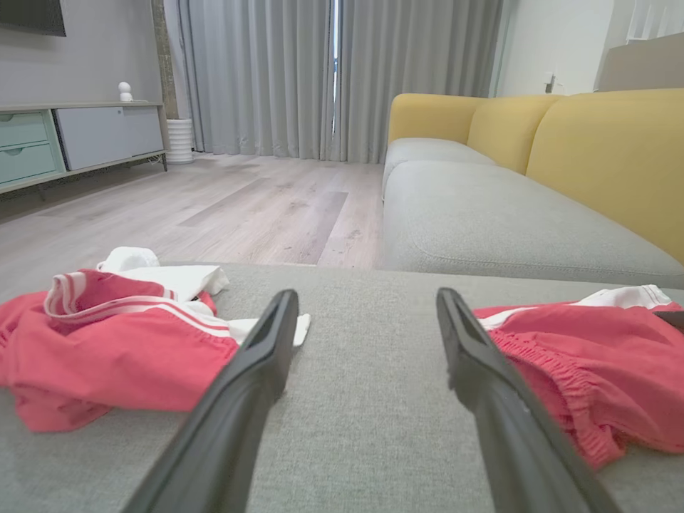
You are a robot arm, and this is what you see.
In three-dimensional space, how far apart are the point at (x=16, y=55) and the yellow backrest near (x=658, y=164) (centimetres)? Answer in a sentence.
distance from the point at (x=16, y=55) to the yellow backrest near (x=658, y=164) is roughly 290.0cm
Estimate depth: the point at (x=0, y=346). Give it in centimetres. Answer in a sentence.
In camera coordinates, the point at (x=0, y=346) has a depth of 24.4cm.
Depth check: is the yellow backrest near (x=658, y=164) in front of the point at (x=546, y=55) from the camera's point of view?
Yes.
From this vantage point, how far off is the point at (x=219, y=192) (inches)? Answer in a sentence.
In this image, the depth of the point at (x=219, y=192) is roughly 90.1in.
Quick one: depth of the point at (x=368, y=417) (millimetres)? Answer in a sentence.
Along the camera's viewing axis, the point at (x=368, y=417) is 229mm out.
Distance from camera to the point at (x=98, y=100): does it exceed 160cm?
Yes.
